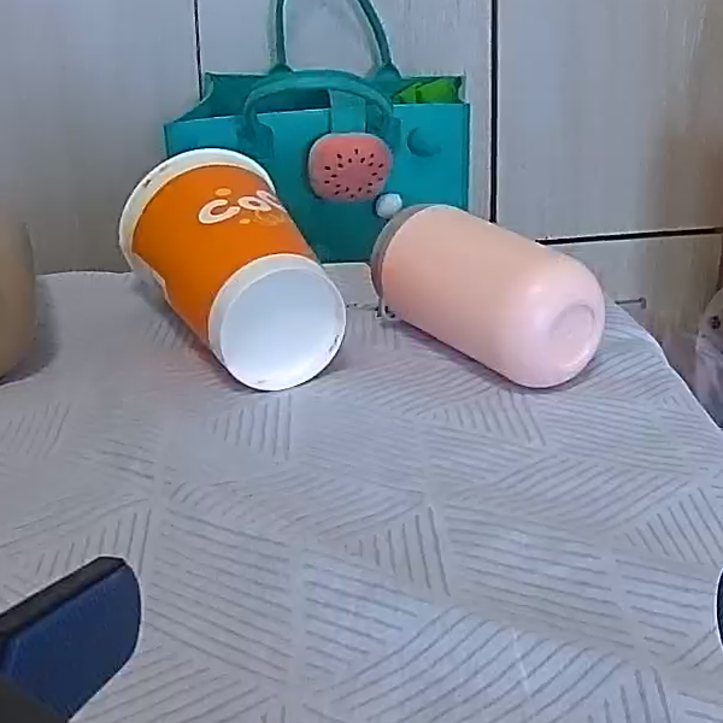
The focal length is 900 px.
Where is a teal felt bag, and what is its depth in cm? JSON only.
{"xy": [375, 105], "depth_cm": 81.9}
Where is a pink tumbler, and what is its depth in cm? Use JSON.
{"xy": [495, 295], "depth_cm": 37.8}
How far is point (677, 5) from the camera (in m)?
1.045
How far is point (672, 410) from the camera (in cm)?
37.0
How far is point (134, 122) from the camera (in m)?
0.962
